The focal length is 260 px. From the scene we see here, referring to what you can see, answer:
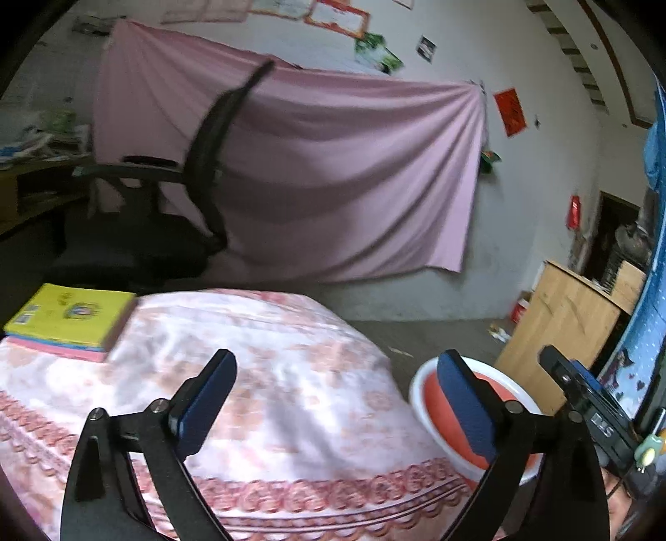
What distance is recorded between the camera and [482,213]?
4.576 feet

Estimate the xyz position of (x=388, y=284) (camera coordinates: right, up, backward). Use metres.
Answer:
(0.299, -0.015, -1.377)

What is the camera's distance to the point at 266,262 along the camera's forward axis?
1050 mm

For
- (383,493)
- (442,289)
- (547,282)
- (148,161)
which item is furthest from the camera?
(442,289)

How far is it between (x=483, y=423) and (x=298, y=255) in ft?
3.461

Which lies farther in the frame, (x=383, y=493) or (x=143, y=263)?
(x=143, y=263)

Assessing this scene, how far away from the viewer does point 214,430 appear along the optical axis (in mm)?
170

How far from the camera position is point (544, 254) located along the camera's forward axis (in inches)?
74.71

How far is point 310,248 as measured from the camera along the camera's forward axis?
1095mm

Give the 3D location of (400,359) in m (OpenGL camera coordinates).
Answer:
(0.331, -0.392, -1.213)

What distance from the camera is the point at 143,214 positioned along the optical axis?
0.360 metres

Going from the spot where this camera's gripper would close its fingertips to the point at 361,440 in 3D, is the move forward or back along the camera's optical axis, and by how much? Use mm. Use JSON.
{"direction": "forward", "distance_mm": 67}

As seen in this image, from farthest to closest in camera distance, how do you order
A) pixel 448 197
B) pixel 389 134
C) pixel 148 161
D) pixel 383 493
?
pixel 448 197 → pixel 389 134 → pixel 148 161 → pixel 383 493

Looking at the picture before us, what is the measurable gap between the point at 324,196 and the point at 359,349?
0.817 m

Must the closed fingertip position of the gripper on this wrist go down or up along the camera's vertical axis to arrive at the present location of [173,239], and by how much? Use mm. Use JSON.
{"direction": "up", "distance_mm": 144}

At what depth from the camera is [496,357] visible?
54.93 inches

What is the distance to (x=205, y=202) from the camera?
0.504m

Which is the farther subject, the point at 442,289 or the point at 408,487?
the point at 442,289

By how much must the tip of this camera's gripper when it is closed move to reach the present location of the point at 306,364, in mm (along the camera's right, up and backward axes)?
(-32, -62, -156)

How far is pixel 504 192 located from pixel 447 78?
33.44 inches

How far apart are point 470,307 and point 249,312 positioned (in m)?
1.822

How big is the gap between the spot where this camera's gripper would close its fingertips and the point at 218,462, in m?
0.133

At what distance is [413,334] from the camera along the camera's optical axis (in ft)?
4.746

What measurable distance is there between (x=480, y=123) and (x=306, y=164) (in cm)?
102.7

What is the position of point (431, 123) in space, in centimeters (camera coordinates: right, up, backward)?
(48.1, 77.5, -102.2)

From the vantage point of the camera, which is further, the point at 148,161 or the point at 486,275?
the point at 486,275

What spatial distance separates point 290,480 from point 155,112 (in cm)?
109.9
